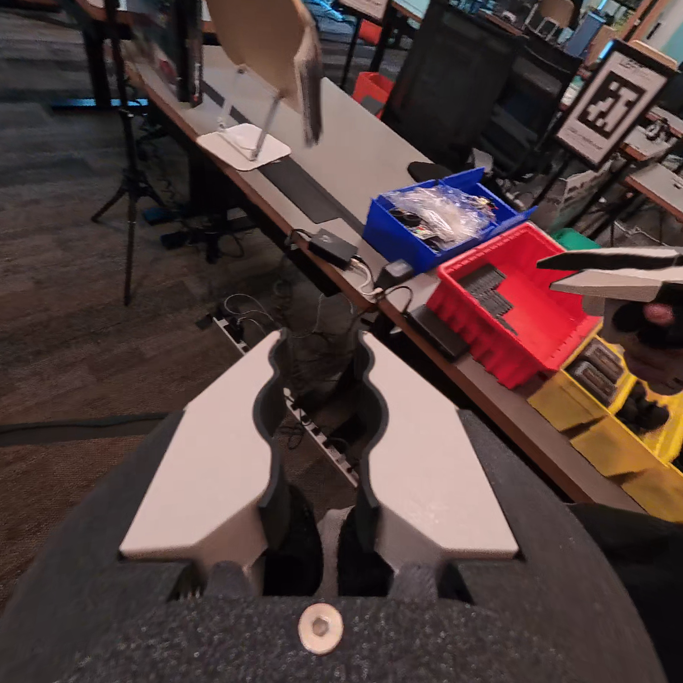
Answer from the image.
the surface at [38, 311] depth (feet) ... 4
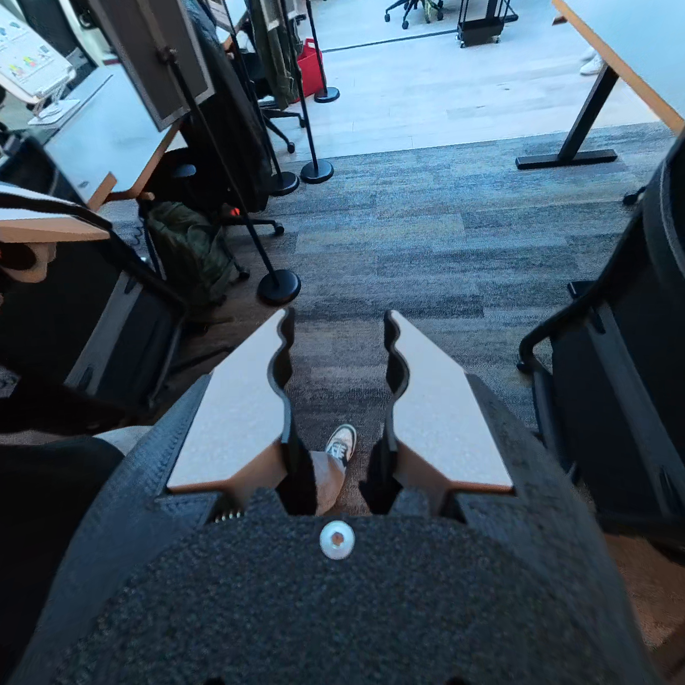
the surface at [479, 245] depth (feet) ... 5
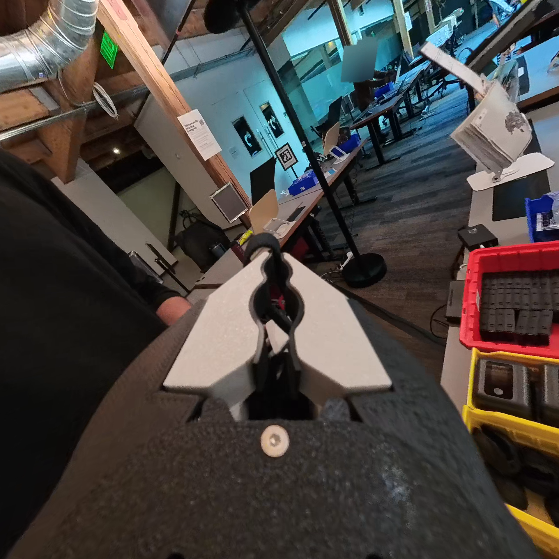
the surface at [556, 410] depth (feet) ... 1
